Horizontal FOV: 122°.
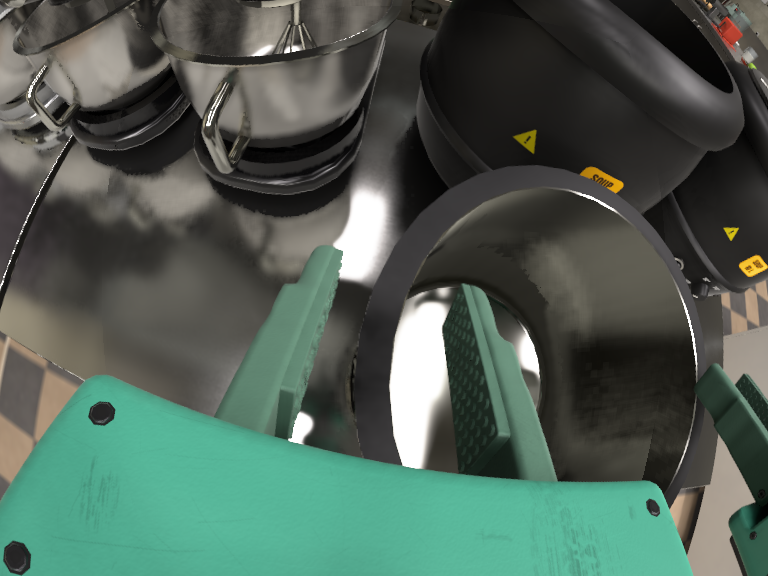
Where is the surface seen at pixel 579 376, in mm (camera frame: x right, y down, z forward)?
(200, 91, 324)

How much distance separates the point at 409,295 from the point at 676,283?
0.855 feet

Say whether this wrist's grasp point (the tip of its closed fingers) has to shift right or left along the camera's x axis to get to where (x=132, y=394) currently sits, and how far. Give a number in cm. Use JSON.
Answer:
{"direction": "left", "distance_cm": 4.2}

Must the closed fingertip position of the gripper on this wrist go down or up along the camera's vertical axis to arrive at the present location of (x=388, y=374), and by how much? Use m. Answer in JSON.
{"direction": "down", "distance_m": 0.041}

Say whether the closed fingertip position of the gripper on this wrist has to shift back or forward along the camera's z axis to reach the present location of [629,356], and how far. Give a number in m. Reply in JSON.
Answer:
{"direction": "forward", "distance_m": 0.110}

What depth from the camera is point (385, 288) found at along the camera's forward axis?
0.527 feet

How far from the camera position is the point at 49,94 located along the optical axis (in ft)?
1.09

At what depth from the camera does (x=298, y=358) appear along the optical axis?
3.04 inches

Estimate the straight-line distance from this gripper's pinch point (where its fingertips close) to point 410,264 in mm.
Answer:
22

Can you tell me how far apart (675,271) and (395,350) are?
272 mm

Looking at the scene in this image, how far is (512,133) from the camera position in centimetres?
27.0

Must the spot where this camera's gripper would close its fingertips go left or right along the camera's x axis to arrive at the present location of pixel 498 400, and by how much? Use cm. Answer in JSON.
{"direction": "right", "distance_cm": 2.3}

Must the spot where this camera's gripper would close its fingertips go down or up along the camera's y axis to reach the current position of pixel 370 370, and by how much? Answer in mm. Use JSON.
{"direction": "down", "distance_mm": 39}

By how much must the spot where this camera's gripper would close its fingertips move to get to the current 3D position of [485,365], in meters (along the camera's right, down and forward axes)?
(0.023, 0.025, -0.052)

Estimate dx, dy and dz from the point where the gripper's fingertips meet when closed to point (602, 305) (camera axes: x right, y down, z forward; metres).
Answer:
(0.188, 0.020, 0.132)

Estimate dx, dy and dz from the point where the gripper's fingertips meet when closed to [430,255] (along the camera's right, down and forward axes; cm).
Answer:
(2.5, -1.7, 8.5)

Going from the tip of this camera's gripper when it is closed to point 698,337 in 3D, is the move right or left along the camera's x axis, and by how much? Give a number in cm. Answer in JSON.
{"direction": "right", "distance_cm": 22.6}

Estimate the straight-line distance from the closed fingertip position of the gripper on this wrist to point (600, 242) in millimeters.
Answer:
184

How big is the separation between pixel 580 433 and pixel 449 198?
0.27m

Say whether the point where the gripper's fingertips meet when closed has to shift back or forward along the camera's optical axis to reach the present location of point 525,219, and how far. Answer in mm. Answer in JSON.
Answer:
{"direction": "forward", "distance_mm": 93}
